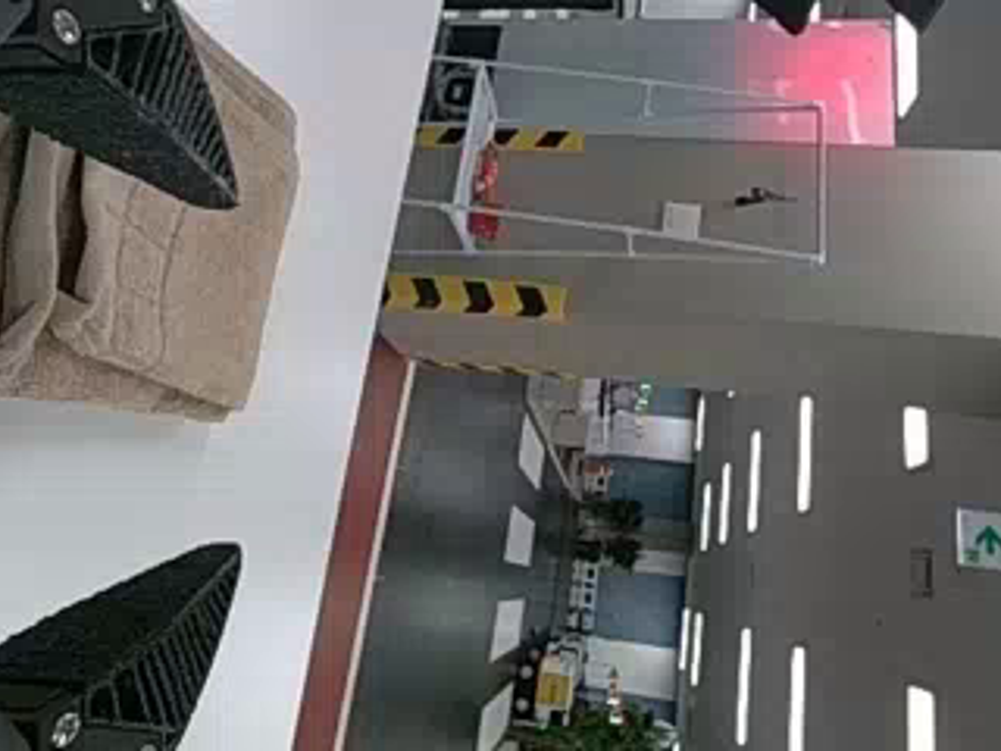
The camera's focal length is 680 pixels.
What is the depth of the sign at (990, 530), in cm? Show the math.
Physical span ≈ 22.5 cm
Opposite edges: (990, 511), (990, 567)
Span in pixels = 567 - 511 = 56 px
Distance = focal length · physical span / span in pixels = 680 · 22.5 / 56 = 273.2 cm
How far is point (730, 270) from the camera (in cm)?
225.7
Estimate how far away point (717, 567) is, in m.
10.195
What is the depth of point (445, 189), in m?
2.517
